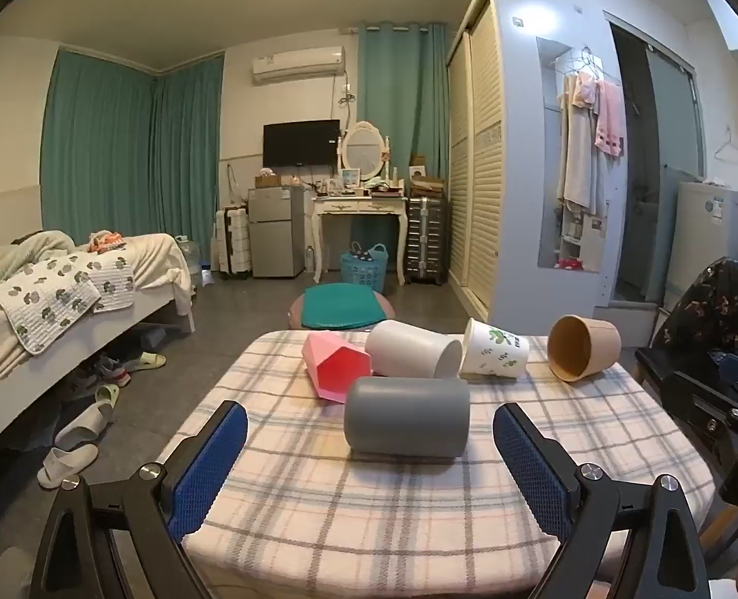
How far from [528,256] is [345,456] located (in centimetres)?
135.5

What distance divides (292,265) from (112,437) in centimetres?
208.2

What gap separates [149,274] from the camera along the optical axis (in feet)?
4.10

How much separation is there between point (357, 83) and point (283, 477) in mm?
3103

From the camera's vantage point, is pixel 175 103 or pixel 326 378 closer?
pixel 326 378

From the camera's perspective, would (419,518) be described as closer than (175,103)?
Yes

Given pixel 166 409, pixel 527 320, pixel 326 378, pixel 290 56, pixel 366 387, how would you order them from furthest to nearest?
pixel 290 56
pixel 527 320
pixel 166 409
pixel 326 378
pixel 366 387

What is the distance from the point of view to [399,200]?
7.846ft

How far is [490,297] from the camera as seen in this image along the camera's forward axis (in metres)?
1.55

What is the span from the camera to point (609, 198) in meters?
1.18

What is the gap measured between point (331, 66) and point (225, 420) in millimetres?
3151

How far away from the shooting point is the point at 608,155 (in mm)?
1094

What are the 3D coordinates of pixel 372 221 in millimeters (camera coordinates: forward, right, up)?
(2694, 29, 669)

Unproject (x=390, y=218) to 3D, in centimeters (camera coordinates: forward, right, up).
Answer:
(264.2, 17.6, 68.9)

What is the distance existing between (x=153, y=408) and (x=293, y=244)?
190.8 centimetres

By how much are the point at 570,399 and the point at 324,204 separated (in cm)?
236.8

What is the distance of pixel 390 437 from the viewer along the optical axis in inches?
9.38

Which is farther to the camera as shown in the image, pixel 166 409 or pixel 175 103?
pixel 175 103

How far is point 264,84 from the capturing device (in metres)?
2.50

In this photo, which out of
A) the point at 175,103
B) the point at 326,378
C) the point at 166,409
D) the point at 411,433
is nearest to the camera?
the point at 411,433

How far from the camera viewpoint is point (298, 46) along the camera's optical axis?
232.6 cm

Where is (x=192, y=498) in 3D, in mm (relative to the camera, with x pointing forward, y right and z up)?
(63, -47, -52)

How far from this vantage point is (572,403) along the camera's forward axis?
1.032ft
